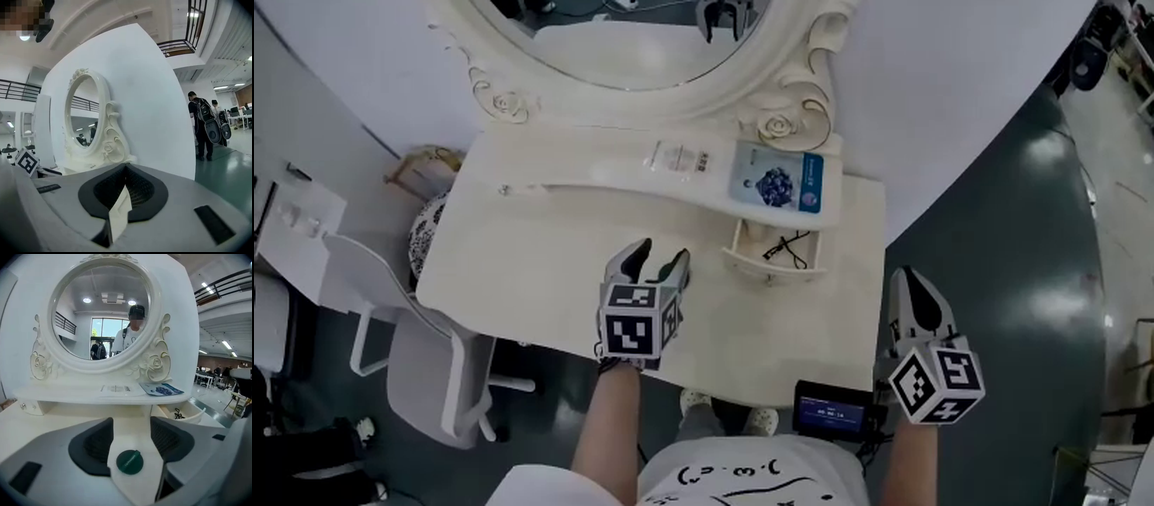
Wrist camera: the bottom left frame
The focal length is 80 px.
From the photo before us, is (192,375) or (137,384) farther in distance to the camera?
(192,375)

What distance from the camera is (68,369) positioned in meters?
0.26

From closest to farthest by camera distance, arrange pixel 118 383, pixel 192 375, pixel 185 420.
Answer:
1. pixel 185 420
2. pixel 118 383
3. pixel 192 375

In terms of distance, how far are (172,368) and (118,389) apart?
319 millimetres

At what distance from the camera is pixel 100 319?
11.089 feet

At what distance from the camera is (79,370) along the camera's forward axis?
25.9 cm

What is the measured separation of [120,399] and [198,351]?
23.77 inches

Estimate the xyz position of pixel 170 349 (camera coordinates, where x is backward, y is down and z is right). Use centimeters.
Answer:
(-34.5, -16.1, 23.6)

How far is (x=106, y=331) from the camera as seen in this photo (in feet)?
11.73

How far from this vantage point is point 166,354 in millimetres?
289

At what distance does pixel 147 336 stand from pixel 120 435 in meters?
0.34

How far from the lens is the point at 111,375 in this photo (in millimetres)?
290

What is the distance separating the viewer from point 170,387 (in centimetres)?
29.3

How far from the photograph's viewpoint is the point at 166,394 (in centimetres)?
22.7

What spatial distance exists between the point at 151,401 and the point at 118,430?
130mm

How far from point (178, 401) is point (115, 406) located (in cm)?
23.9

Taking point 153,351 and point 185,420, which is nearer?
point 185,420

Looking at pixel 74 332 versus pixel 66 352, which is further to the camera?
pixel 74 332

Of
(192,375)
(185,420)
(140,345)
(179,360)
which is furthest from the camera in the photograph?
(192,375)

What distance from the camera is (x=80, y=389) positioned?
242 millimetres

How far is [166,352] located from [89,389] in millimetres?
339

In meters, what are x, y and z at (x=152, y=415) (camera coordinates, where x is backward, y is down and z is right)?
(-0.231, 0.121, 0.087)

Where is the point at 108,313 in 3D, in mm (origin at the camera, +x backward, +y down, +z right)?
(-3298, -3671, -996)
